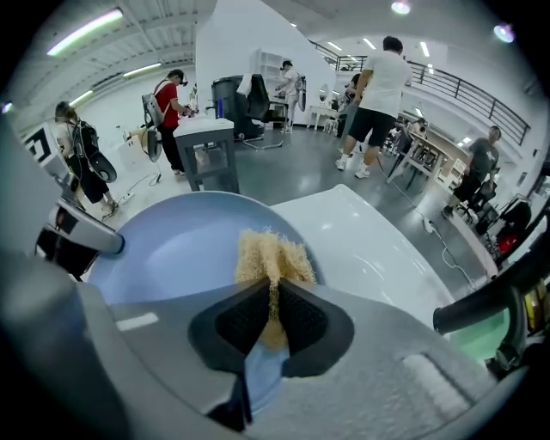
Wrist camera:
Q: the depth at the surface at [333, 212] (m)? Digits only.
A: 0.210
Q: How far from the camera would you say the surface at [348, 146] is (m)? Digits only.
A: 1.300
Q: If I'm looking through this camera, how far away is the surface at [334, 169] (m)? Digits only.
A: 1.486
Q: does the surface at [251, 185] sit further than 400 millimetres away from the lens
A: yep
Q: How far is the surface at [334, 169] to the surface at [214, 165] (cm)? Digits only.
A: 135.9
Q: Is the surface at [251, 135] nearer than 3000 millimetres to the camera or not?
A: yep
